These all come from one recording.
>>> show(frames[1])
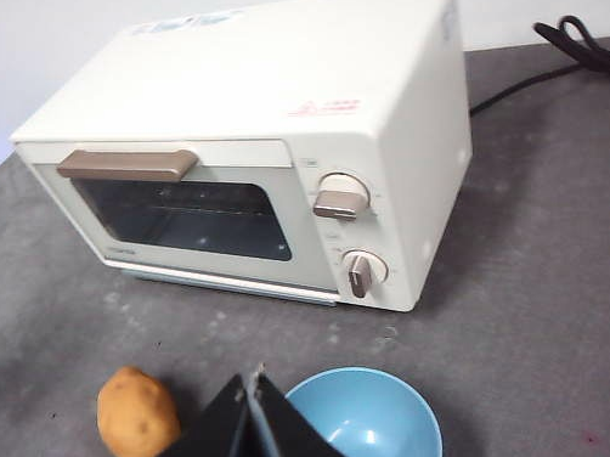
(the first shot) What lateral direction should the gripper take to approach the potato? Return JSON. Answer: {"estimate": "left"}
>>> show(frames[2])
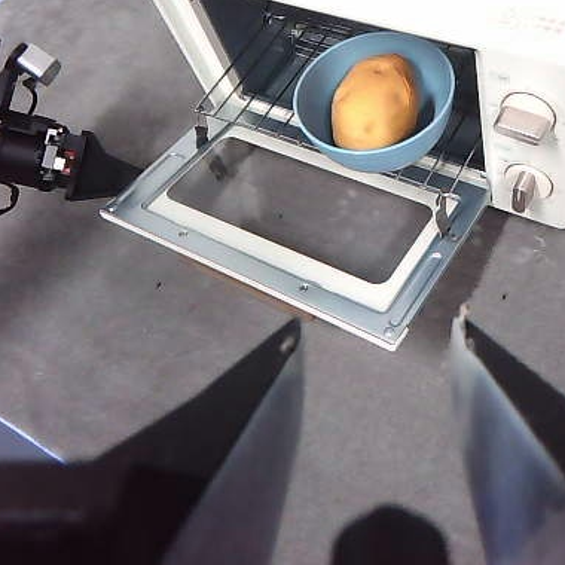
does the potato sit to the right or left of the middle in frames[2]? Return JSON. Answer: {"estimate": "right"}
